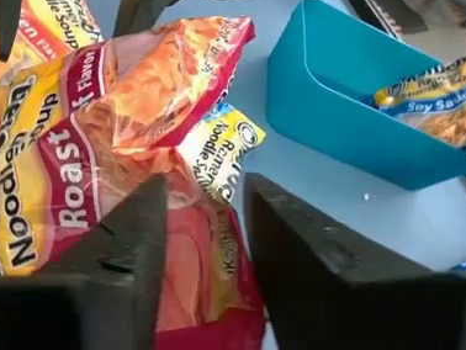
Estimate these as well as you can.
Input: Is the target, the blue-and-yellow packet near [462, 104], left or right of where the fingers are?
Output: right
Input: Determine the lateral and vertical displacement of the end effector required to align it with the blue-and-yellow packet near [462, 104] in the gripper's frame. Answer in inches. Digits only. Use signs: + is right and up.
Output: (9.0, -1.8)
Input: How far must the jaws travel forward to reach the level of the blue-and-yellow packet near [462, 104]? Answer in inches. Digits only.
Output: 8.9
